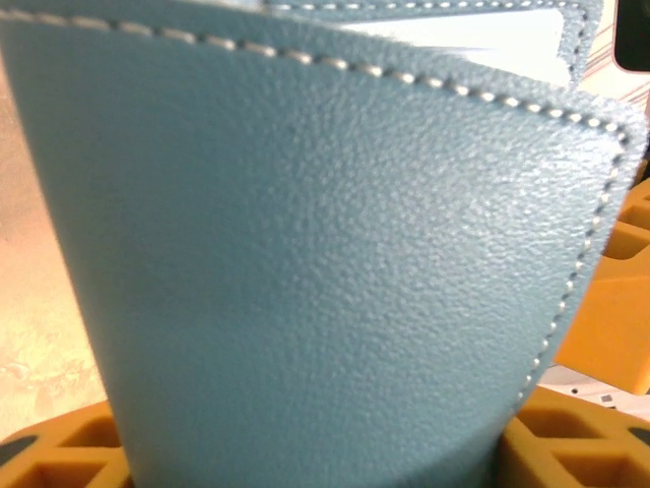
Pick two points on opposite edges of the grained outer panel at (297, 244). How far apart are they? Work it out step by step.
True size ≈ 6.9 cm
Edge pixels: (60, 244), (604, 244)
Apparent size = 604 - 60 = 544 px
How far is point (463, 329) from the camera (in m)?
0.049
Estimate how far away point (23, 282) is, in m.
0.265
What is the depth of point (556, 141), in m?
0.044
